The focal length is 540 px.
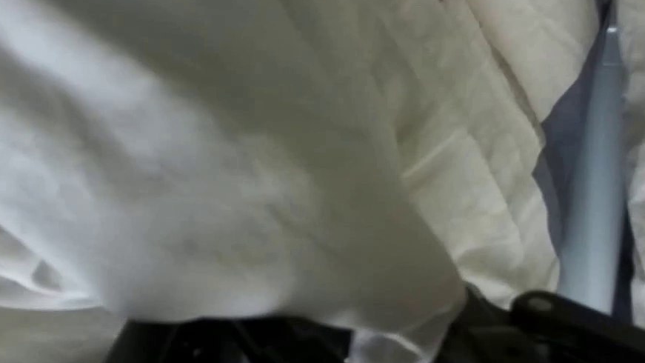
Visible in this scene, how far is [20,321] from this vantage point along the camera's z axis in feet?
0.402

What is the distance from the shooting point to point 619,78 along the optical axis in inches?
9.14

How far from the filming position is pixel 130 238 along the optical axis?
10.4 cm

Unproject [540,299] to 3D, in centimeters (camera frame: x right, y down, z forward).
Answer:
(5.0, 2.7, 12.9)

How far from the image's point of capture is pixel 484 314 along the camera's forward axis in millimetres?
122

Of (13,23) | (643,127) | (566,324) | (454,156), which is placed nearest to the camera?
(13,23)

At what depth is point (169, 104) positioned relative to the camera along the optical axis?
10.0cm

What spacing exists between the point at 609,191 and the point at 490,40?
92 millimetres

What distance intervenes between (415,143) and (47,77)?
0.105 m

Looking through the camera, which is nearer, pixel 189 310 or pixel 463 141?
pixel 189 310

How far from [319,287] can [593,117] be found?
17.1 centimetres

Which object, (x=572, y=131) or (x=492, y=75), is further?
(x=572, y=131)

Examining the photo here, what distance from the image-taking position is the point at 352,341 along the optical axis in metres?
0.106

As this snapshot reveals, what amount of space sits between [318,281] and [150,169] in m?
0.041

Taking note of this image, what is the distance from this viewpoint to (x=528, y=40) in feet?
0.654

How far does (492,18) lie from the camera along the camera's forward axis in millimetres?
187

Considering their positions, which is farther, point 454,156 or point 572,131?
point 572,131

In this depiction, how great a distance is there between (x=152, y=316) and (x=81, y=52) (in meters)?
0.054

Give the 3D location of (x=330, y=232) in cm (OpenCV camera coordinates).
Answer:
(0.2, 1.1, 11.3)

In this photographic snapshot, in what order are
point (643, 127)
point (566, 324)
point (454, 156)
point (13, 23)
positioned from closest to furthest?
point (13, 23)
point (566, 324)
point (454, 156)
point (643, 127)

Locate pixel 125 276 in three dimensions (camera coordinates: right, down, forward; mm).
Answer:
(-39, 19, 105)

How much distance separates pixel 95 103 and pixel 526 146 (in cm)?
14.5

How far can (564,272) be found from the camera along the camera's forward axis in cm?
23.6
